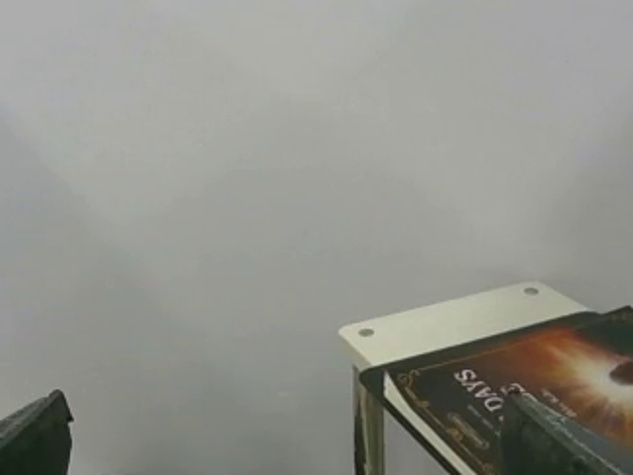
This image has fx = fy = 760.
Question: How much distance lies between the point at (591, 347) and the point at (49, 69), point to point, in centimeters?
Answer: 57.1 centimeters

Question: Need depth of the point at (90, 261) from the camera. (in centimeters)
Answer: 83.5 centimeters

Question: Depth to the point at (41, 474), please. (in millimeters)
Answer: 128 millimeters

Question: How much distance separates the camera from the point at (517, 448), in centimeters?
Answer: 13.6 centimeters

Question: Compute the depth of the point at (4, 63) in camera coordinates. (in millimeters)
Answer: 783 millimeters

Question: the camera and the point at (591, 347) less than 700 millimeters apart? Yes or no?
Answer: yes

